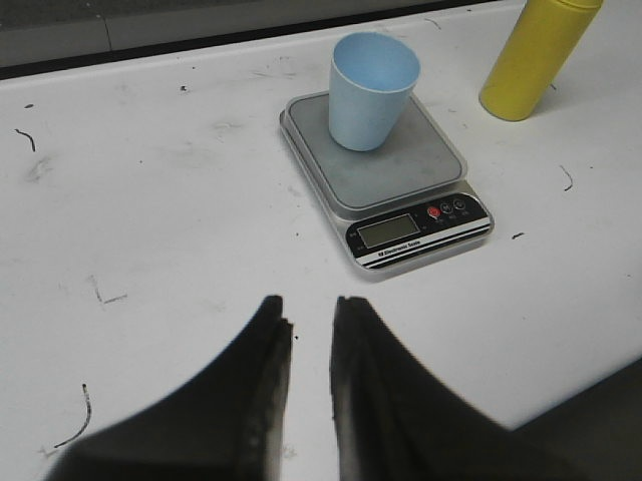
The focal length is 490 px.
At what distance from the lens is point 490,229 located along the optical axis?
45.2cm

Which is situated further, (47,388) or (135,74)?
(135,74)

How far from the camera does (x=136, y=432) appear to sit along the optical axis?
0.206 feet

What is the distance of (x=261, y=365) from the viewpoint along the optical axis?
86mm

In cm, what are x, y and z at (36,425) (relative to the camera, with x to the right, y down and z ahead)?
(-18.8, 13.7, 32.6)

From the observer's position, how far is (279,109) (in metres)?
0.532

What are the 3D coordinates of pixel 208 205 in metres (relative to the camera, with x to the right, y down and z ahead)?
(-0.103, -0.011, 0.446)

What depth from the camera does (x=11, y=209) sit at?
0.417m

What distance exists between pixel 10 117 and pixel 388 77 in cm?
35.9

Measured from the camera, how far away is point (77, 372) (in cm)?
34.9

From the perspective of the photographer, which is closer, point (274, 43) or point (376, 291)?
point (376, 291)

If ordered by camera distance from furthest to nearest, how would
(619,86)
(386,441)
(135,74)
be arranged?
(619,86)
(135,74)
(386,441)

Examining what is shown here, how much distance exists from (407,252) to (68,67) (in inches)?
15.89

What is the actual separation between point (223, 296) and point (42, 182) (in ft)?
0.638

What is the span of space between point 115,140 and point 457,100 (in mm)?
379

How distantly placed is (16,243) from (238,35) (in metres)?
0.340

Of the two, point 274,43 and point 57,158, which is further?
point 274,43

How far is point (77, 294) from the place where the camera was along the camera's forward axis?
1.253 ft

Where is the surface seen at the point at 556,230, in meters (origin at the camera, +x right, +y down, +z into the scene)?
(0.230, 0.013, 0.487)

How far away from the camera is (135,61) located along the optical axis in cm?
54.2

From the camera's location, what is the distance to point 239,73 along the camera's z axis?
0.556 metres

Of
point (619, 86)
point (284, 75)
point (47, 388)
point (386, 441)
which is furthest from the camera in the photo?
point (619, 86)

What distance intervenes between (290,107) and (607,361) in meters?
0.358
